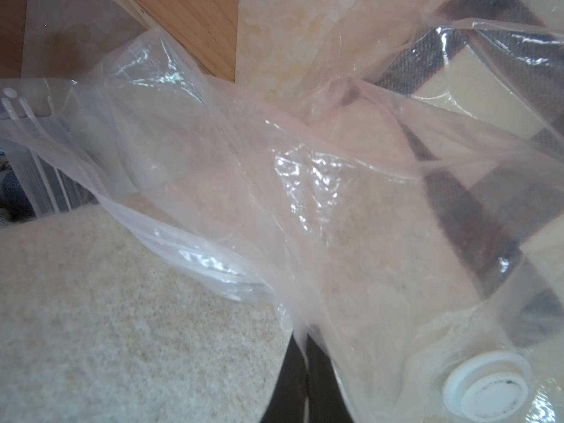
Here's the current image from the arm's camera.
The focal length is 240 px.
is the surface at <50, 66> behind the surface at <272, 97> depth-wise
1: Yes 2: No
1
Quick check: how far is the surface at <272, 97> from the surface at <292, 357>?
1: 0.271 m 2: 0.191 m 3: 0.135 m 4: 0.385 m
1
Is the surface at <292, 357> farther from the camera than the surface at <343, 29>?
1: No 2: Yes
1
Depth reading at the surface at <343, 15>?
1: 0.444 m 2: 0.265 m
2
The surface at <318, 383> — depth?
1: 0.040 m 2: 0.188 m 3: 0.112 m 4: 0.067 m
4
